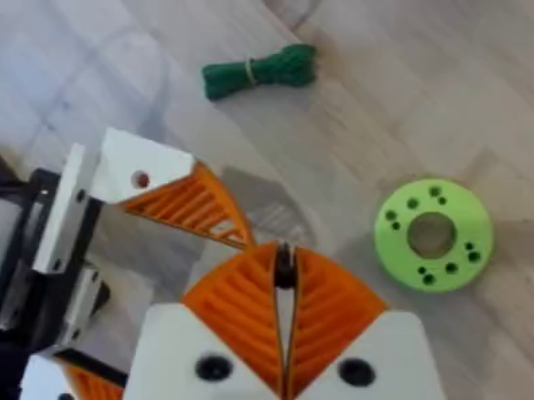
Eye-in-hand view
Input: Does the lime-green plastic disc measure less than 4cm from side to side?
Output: No
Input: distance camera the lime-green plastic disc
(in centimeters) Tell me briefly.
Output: Maybe 38.1cm.
